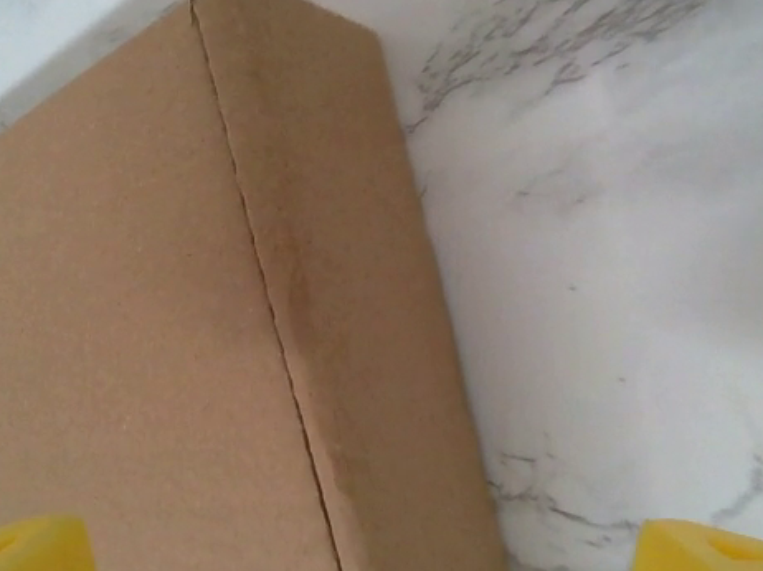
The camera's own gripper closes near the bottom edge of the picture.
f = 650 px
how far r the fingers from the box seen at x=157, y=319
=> Approx. 6.5 centimetres
